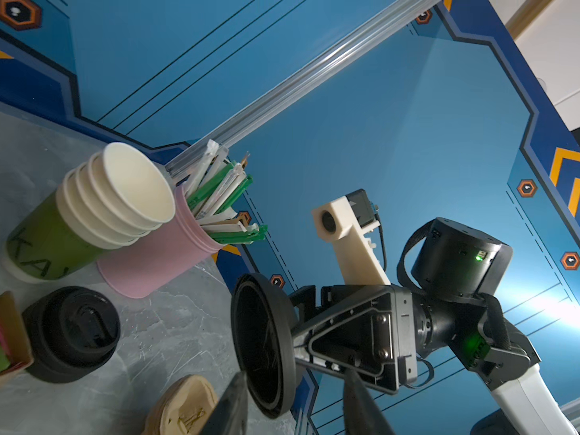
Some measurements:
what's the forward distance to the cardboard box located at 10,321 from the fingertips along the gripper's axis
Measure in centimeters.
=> About 9.9 centimeters
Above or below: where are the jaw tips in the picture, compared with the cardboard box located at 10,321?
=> Below
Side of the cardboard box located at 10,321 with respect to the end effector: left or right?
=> Left
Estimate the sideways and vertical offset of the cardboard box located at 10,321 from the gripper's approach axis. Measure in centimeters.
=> Left by 23.0 centimeters / down by 6.7 centimeters
